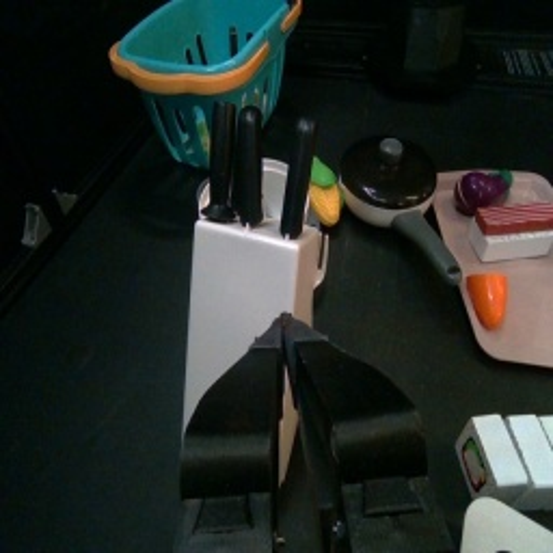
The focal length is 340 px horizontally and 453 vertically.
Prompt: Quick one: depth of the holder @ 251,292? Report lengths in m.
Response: Around 0.22 meters.

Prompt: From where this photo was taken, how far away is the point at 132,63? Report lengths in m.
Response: Around 0.42 meters.

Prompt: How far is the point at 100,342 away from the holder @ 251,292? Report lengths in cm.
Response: Around 23 centimeters.

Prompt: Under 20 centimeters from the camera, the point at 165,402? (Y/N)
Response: N.

